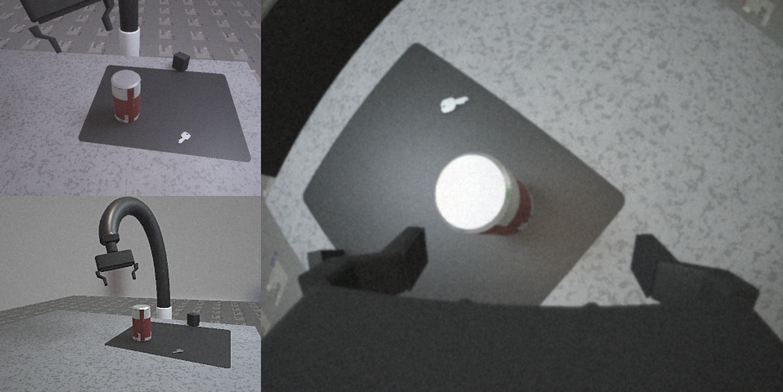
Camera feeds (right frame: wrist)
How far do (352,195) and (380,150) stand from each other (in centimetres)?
7.8

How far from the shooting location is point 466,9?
0.418 m

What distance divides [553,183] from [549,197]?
17 millimetres

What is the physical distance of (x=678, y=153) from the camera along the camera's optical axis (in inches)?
13.10

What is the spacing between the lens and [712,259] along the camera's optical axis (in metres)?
0.308

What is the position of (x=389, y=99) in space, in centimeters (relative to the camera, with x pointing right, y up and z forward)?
(-19.7, 14.1, 41.7)

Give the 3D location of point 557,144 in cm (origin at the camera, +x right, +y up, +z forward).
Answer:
(4.1, 6.0, 36.0)

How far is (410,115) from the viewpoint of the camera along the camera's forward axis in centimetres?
40.5

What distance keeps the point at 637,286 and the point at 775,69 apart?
37.3 centimetres

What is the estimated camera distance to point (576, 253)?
1.113 feet

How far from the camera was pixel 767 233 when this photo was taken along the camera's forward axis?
29.7 cm

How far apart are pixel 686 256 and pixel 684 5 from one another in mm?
358

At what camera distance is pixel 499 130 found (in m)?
0.376

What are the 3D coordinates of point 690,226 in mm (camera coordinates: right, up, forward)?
(192, -34, 319)

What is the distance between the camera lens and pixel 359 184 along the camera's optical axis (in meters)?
0.406

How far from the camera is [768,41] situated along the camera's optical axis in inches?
12.79
